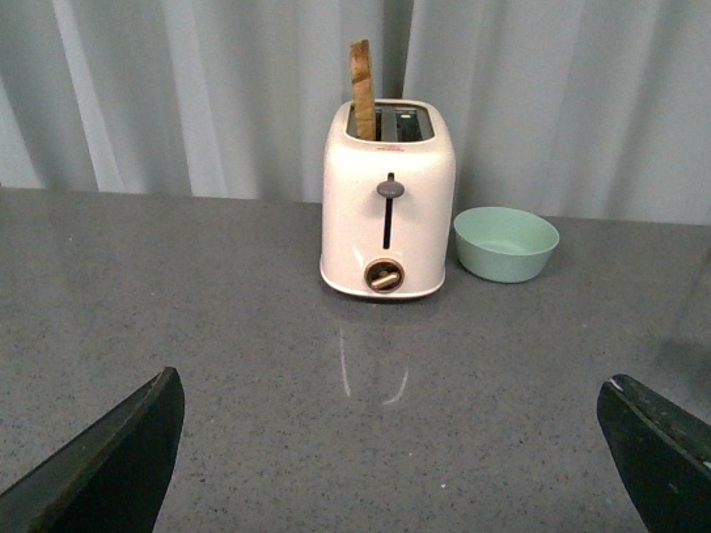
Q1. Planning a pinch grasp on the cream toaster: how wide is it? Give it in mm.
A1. 123

